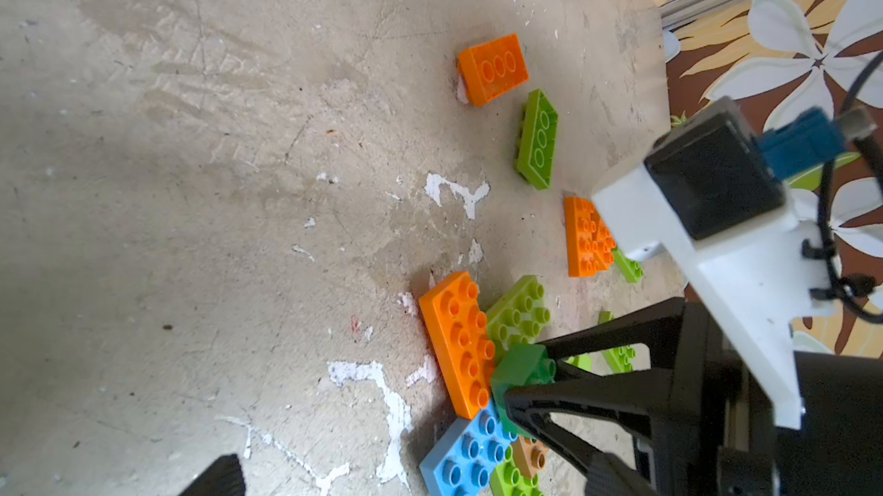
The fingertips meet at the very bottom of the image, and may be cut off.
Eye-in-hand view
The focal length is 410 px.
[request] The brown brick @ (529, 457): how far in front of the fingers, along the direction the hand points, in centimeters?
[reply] 9.9 centimeters
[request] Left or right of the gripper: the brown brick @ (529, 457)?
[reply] right
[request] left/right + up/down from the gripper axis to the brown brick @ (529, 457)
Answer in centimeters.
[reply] 6.4 centimeters right / 12.2 centimeters down
